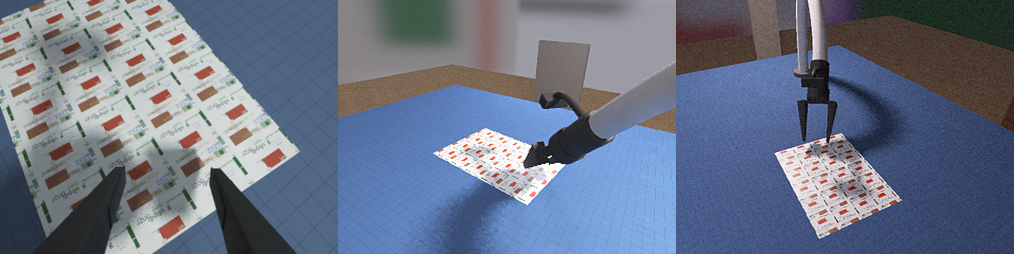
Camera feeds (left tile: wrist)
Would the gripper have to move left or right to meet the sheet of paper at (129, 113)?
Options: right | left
left
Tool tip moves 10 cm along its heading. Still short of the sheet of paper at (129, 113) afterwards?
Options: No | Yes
No
